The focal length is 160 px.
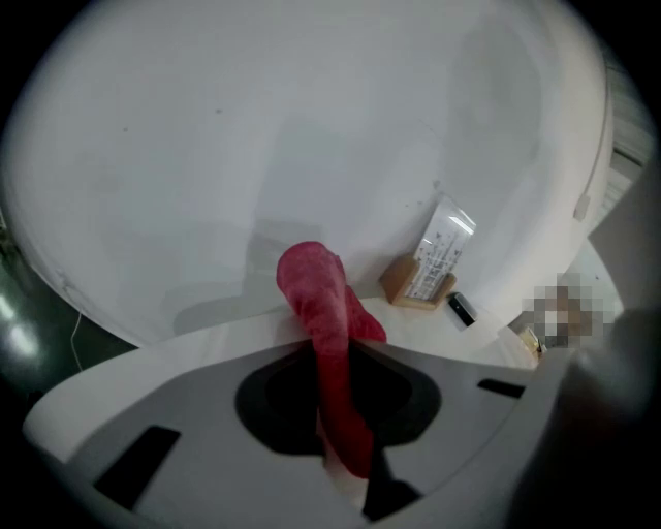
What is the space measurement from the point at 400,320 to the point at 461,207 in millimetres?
159

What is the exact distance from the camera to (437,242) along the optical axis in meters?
0.168

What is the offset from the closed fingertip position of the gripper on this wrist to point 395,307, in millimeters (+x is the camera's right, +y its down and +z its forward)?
(73, 2, 79)

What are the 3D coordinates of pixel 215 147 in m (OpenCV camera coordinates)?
(-0.089, -0.090, 0.085)

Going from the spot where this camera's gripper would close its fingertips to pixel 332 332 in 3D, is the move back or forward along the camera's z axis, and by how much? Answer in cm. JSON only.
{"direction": "back", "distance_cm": 2.7}

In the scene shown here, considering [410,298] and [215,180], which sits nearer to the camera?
[215,180]

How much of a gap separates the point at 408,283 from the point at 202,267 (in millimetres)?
235

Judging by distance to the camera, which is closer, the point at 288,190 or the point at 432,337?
the point at 288,190

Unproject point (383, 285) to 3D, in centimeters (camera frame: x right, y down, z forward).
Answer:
(6.7, 2.7, 19.4)

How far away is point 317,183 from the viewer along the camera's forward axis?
119 millimetres

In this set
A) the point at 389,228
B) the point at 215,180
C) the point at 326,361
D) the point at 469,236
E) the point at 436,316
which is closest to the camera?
the point at 326,361

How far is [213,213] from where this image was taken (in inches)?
4.60

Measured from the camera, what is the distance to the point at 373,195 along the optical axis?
0.434 feet

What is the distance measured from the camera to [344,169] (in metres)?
0.115

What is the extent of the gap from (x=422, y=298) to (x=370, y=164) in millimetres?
189

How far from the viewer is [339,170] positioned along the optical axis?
0.115m

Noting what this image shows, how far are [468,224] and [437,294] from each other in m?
0.111

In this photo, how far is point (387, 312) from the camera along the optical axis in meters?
0.177

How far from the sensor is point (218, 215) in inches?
4.70

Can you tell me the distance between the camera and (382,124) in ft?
0.311

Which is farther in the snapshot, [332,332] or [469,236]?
[469,236]

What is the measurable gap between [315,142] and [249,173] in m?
0.056

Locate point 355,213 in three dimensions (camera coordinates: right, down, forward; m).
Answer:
(0.022, -0.048, 0.141)

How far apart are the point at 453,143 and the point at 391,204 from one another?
0.092 metres

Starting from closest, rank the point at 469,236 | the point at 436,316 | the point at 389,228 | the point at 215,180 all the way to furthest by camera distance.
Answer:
the point at 215,180, the point at 389,228, the point at 469,236, the point at 436,316

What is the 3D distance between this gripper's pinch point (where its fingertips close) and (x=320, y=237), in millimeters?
92

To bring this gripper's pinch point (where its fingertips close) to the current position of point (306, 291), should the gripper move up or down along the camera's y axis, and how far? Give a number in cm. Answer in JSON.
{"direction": "up", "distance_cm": 3.6}
